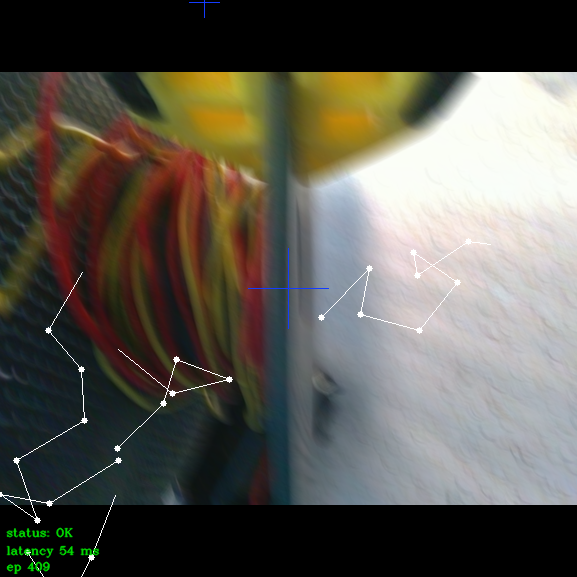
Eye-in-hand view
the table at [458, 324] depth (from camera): 10.9 inches
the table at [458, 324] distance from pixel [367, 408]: 4.2 inches
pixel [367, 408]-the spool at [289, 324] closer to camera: the spool at [289, 324]
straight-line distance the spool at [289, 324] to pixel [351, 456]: 11.7 inches
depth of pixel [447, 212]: 12.4 inches
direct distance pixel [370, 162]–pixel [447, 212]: 5.1 inches
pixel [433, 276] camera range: 12.0 inches
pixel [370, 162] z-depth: 16.0 inches
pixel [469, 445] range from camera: 9.6 inches
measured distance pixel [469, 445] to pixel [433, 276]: 5.3 inches
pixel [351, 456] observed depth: 12.1 inches
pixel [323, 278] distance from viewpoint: 15.9 inches
